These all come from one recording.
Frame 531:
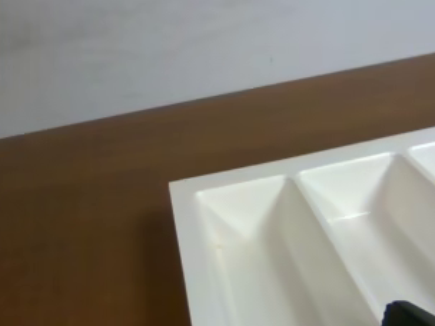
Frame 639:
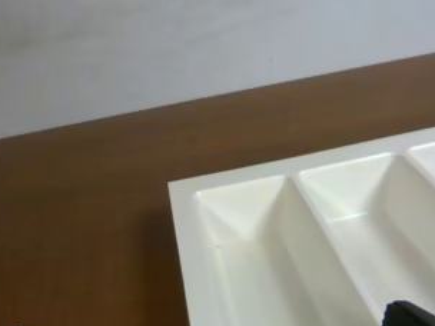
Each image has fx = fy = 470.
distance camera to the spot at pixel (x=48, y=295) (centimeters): 34.2
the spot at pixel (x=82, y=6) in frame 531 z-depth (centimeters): 53.9
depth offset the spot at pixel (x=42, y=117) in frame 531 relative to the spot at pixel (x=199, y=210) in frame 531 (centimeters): 26.2
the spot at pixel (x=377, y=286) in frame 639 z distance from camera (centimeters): 31.3
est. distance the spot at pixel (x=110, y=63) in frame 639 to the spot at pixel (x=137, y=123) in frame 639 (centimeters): 8.3
